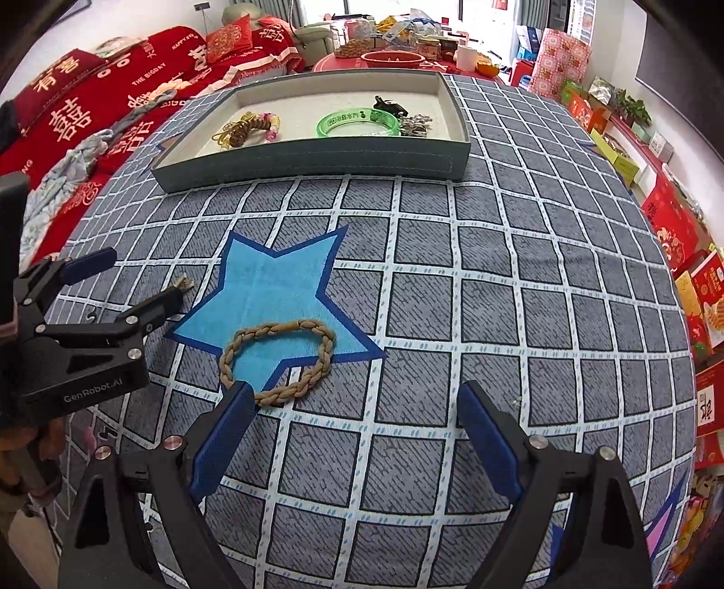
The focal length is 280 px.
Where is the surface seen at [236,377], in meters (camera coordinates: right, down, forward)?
(-0.063, 0.036, 0.136)

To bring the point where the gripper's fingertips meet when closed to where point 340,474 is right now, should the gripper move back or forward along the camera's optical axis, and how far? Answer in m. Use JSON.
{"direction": "back", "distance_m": 0.018}

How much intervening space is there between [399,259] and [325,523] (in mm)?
144

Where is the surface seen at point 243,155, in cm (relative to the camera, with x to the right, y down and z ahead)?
(-8.8, -12.2, 18.4)

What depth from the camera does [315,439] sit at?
119 millimetres

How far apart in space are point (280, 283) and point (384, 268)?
61mm

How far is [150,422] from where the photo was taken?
0.125 m

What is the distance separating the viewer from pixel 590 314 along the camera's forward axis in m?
0.131

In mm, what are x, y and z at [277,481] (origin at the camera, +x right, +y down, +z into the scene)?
(-36, 81, 110)

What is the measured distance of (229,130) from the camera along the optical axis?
8.38 inches

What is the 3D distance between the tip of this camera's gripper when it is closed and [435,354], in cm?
4.2

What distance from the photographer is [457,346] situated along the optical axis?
0.437ft

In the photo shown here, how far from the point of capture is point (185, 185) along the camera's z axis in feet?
0.701

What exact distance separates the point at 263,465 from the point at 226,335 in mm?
74

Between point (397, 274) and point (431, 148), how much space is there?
3.85 inches

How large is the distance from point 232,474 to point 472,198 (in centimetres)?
22.7

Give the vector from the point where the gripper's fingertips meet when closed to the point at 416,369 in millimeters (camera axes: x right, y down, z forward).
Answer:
(29, -8, 1)

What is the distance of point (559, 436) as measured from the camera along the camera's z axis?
10.4 cm

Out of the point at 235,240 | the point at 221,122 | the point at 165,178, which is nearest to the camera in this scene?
the point at 235,240

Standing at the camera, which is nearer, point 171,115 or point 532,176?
point 532,176

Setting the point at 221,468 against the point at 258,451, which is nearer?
the point at 221,468

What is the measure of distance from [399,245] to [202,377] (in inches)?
5.42

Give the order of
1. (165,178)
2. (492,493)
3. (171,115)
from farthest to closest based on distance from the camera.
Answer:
(171,115) > (165,178) > (492,493)

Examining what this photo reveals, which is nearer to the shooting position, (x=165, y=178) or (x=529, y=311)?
(x=529, y=311)

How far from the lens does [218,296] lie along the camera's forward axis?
0.159 metres

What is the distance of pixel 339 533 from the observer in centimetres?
9.7

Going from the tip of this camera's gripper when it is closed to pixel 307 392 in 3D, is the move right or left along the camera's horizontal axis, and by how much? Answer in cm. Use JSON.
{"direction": "left", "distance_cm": 2.4}
